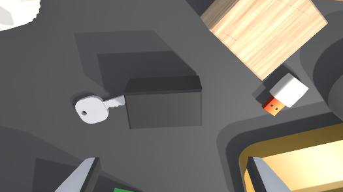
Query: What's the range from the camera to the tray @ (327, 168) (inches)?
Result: Approx. 7.8 inches.
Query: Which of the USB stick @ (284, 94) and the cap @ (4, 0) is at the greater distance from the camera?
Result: The USB stick.
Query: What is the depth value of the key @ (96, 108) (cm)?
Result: Approx. 16.8 centimetres.
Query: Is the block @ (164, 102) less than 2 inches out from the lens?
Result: No.
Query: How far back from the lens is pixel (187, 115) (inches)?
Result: Approx. 5.7 inches.
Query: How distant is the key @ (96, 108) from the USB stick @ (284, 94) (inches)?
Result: Approx. 5.4 inches.
